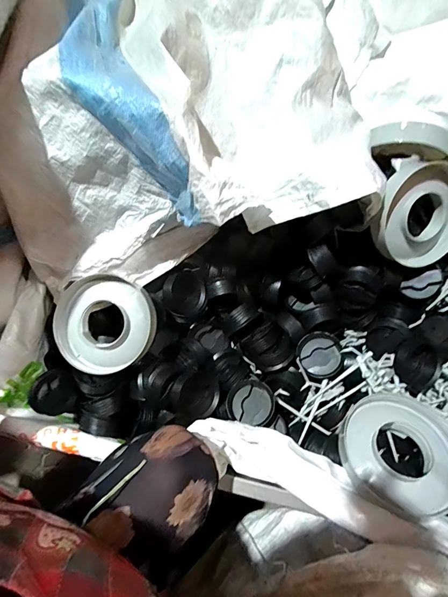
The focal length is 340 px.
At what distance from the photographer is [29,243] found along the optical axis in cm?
51.6

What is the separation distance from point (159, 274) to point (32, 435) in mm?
320

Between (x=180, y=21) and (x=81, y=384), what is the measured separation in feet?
1.846

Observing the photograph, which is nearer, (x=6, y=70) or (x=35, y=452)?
(x=6, y=70)

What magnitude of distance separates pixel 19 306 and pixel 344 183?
0.548m

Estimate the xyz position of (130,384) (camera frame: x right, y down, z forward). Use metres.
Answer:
(-0.154, 0.143, 0.555)

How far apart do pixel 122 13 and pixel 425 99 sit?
1.836 feet

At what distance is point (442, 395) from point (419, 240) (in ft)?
0.834

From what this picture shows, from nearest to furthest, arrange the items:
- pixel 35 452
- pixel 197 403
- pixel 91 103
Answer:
1. pixel 91 103
2. pixel 197 403
3. pixel 35 452

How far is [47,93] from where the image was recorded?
16.43 inches

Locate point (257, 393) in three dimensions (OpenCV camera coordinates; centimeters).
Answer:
(5.6, 16.1, 56.6)

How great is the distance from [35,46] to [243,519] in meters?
0.789

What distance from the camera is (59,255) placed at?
21.31 inches

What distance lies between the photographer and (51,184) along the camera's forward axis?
479 mm

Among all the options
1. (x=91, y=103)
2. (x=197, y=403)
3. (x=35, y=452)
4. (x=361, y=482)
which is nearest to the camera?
(x=91, y=103)

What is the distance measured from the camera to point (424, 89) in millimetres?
634

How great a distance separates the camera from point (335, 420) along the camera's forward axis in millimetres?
550

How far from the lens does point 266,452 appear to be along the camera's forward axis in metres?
0.484

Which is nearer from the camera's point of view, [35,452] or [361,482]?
[361,482]

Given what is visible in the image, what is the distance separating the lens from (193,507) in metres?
0.384

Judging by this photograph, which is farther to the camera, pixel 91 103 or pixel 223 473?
pixel 223 473

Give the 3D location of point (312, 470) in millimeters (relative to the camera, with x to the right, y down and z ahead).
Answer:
(121, 234, 457)

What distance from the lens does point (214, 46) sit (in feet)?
1.708
